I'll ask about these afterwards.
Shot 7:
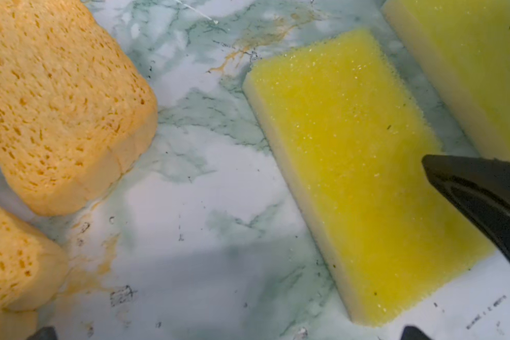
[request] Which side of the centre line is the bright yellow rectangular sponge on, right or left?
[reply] Right.
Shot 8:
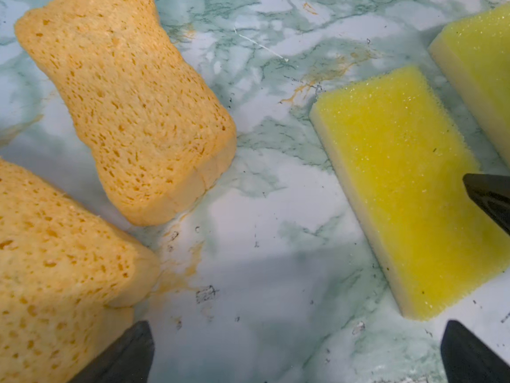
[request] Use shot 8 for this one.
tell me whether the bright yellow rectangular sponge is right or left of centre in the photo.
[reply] Right.
